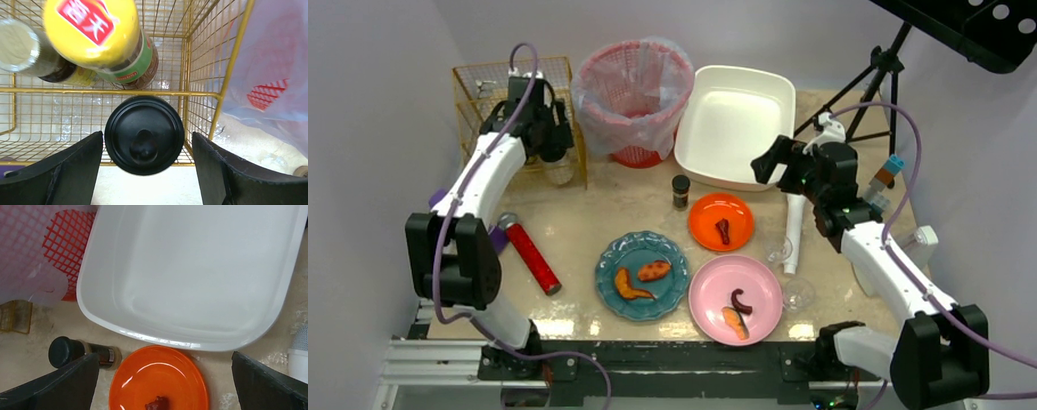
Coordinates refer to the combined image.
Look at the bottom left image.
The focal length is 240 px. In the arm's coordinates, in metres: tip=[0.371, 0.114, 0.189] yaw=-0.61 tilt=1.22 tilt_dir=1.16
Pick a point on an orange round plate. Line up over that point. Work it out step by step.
Orange round plate: pixel (179, 385)
Going straight down, the gripper lands at: (227, 379)
Error right in the picture ≈ -0.063 m
Error up in the picture ≈ -0.006 m
Picture right, in the arm's axes = (cos(yaw), sin(yaw)) = (cos(-0.61), sin(-0.61)) = (0.820, -0.573)
Picture up, in the arm's axes = (-sin(yaw), cos(yaw)) = (0.573, 0.820)
Move = error right × picture right + error up × picture up = -0.063 × (0.820, -0.573) + (-0.006) × (0.573, 0.820) = (-0.055, 0.031) m
New position = tip + move = (0.371, 0.114) + (-0.055, 0.031) = (0.316, 0.145) m
Distance to move = √((-0.055)² + 0.031²) = 0.063 m
Already lined up (within 0.02 m)? 0.063 ≥ 0.02, so no
